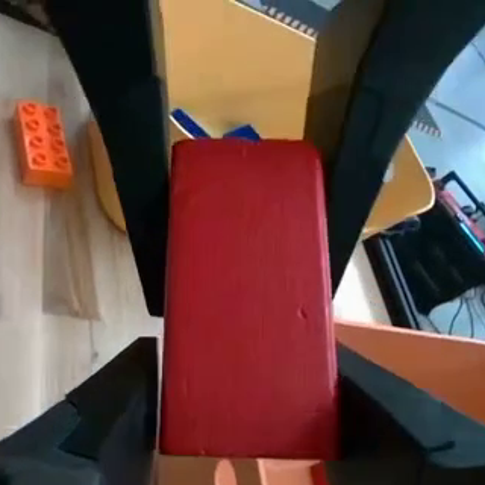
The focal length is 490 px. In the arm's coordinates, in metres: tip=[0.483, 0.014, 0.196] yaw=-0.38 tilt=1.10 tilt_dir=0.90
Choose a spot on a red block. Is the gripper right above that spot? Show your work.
Red block: pixel (250, 346)
Spot straight below the gripper: (226, 360)
Offset right in the image ≈ -0.010 m, after correcting for the viewing angle (in raw pixels, the point is right of the landing spot)
Offset up in the image ≈ -0.010 m, after correcting for the viewing angle (in raw pixels, the point is above the landing spot)
Image right, in the arm's axes = (cos(yaw), sin(yaw)) = (cos(-0.38), sin(-0.38)) = (0.929, -0.371)
Image up, in the arm's axes = (-sin(yaw), cos(yaw)) = (0.371, 0.929)
Move = offset right * image right + offset up * image up = -0.010 * (0.929, -0.371) + (-0.010) * (0.371, 0.929) = (-0.013, -0.006) m
New position = tip + move = (0.483, 0.014) + (-0.013, -0.006) = (0.470, 0.008) m
Distance to move = sqrt((-0.013)^2 + (-0.006)^2) = 0.014 m
Lined up (within 0.02 m)? 0.014 < 0.02, so yes
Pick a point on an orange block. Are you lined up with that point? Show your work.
Orange block: pixel (44, 161)
Spot straight below the gripper: (226, 360)
Offset right in the image ≈ -0.034 m
Offset up in the image ≈ 0.222 m
Image right, in the arm's axes = (cos(yaw), sin(yaw)) = (cos(-0.38), sin(-0.38)) = (0.929, -0.371)
Image up, in the arm's axes = (-sin(yaw), cos(yaw)) = (0.371, 0.929)
Move = offset right * image right + offset up * image up = -0.034 * (0.929, -0.371) + 0.222 * (0.371, 0.929) = (0.051, 0.219) m
New position = tip + move = (0.483, 0.014) + (0.051, 0.219) = (0.534, 0.233) m
Distance to move = sqrt(0.051^2 + 0.219^2) = 0.225 m
Lined up (within 0.02 m)? 0.225 >= 0.02, so no
